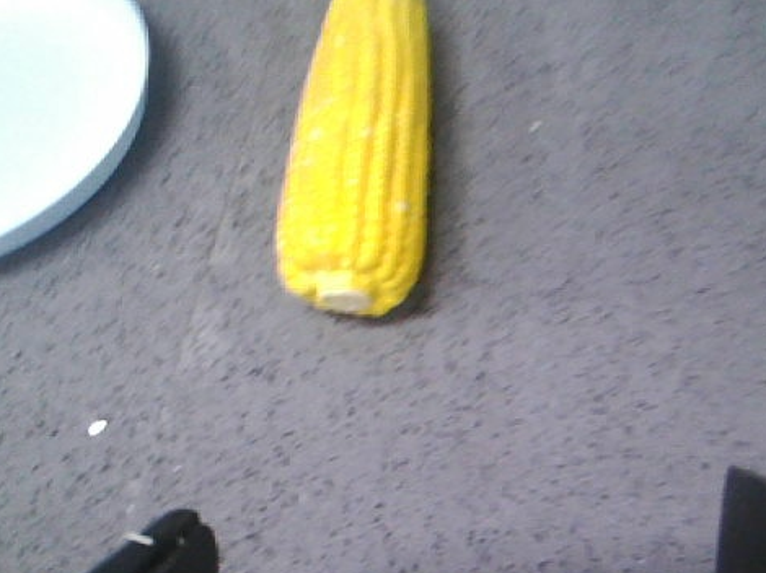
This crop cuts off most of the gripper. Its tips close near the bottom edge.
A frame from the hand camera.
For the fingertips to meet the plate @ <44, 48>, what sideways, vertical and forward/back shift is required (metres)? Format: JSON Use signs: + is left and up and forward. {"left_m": 0.19, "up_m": 0.07, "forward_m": 0.29}
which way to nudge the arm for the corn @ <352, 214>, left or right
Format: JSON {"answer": "left"}
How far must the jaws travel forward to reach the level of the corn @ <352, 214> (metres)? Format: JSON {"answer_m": 0.17}
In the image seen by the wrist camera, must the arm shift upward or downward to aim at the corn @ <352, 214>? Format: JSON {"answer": "up"}
